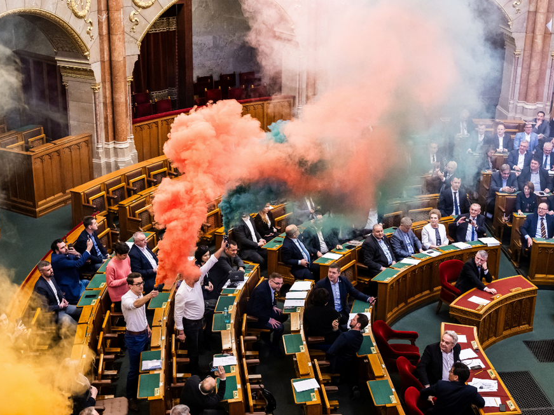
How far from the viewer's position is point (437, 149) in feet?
46.5

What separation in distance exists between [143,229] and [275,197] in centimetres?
299

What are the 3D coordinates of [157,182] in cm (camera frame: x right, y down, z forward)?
(-240, -51, 1329)

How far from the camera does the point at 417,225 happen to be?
11.5m

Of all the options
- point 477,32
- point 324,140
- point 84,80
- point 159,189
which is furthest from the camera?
point 477,32

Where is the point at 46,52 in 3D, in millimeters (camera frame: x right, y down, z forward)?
(-5209, -3502, 14968)

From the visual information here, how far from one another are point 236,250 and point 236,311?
1.08 metres

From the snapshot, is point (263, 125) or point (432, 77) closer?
point (432, 77)

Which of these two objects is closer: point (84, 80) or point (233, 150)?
point (233, 150)

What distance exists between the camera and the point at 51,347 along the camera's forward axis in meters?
7.89

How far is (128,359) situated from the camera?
871 centimetres

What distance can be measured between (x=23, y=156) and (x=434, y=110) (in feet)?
25.0

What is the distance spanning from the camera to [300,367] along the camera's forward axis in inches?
294

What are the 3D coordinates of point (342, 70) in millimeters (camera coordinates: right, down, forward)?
(1086, -2267, 10932)

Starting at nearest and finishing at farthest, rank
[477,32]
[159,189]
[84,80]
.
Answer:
[159,189] < [84,80] < [477,32]

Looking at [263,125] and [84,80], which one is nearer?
[84,80]

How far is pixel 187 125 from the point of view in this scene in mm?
8163

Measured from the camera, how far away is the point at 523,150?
45.4ft

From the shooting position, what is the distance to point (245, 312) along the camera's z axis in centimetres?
887

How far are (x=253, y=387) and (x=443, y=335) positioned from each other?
2.27m

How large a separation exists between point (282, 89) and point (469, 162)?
606cm

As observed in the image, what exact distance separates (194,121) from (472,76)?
39.7 feet

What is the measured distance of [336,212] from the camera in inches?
428
